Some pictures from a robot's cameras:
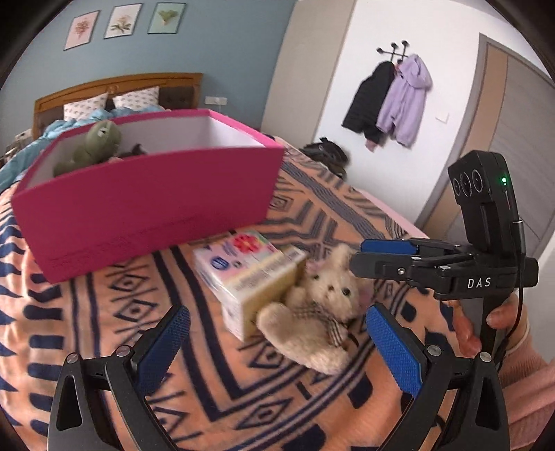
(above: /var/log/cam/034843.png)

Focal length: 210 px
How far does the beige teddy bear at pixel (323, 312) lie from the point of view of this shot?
roughly 6.1 inches
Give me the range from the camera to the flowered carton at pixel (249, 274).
roughly 5.8 inches
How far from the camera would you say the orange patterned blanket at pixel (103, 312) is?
roughly 5.2 inches
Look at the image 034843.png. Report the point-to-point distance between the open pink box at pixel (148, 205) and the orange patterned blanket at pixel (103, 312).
roughly 4.2 inches
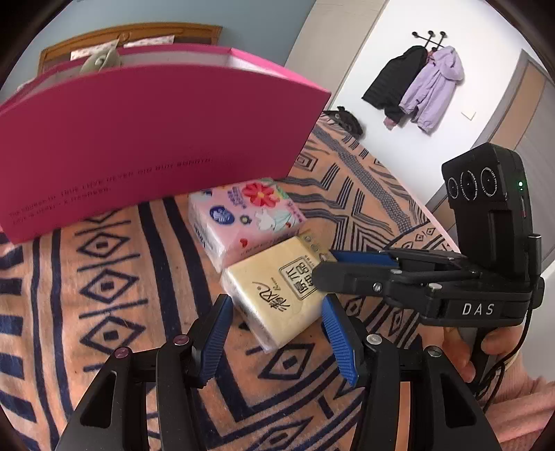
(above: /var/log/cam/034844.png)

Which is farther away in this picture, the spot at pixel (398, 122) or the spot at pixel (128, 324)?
the spot at pixel (398, 122)
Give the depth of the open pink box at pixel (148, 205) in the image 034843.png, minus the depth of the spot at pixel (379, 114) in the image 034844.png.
-43.6 inches
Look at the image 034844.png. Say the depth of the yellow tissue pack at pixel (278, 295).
roughly 4.5 inches
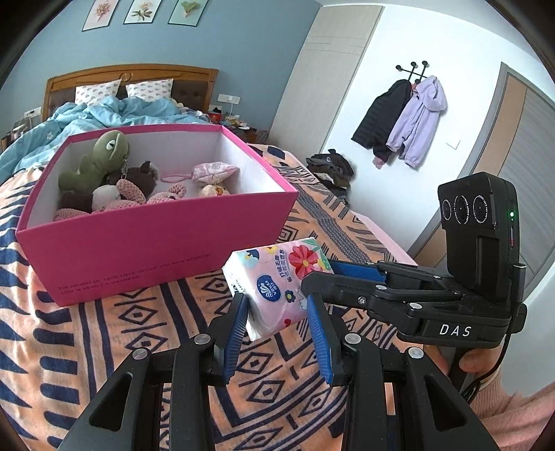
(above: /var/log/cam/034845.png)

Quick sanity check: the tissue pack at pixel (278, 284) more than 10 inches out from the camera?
no
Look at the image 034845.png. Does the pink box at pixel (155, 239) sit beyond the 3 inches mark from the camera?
yes
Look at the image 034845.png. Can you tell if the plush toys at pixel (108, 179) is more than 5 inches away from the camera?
yes
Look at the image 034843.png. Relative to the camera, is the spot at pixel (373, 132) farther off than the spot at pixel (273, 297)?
yes
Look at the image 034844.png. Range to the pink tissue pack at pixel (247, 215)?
roughly 5.4 inches
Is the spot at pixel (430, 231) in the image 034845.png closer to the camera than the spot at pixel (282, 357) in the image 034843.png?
no
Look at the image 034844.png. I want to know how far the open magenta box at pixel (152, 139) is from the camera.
roughly 4.2 inches
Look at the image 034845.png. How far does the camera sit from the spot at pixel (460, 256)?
roughly 5.0 inches
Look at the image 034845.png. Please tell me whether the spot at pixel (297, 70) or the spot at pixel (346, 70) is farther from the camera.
the spot at pixel (297, 70)
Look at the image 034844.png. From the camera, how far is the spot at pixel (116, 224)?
roughly 4.8 inches
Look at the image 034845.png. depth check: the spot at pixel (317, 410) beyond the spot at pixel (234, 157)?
no
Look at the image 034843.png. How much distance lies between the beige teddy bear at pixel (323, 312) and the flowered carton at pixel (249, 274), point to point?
roughly 2.5 inches
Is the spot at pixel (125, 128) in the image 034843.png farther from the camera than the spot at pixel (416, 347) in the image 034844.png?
yes
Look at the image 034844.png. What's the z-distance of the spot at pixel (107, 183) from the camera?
roughly 4.2 inches
